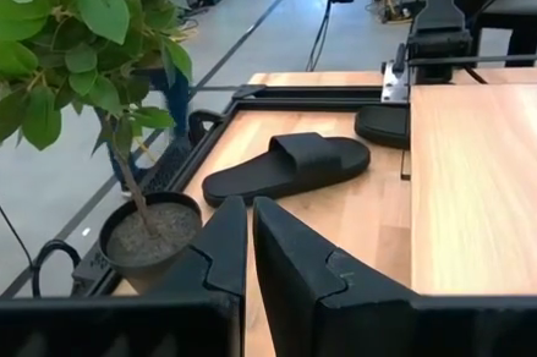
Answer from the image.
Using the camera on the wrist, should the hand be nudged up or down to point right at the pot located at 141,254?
down
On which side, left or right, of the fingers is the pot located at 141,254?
left
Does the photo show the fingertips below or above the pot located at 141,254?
above
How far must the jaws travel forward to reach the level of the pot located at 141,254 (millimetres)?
267
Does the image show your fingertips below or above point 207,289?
above
